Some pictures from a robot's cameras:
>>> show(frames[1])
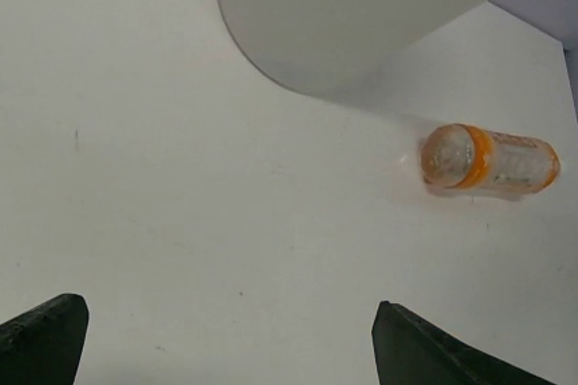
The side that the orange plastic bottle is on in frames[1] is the right.
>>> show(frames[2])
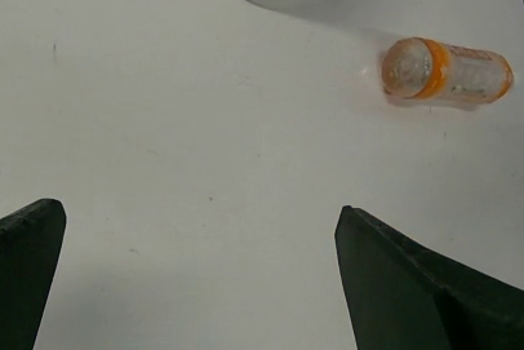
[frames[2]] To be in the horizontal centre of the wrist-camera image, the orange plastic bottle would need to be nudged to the left.
